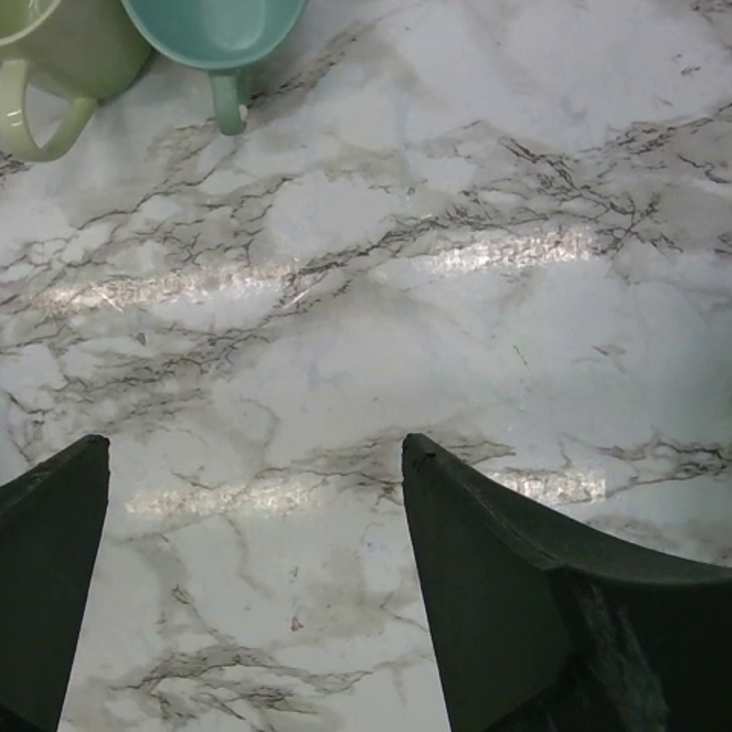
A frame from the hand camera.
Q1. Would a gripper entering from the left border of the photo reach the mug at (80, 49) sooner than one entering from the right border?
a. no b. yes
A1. b

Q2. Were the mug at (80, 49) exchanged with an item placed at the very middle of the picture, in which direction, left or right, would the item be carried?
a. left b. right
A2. a

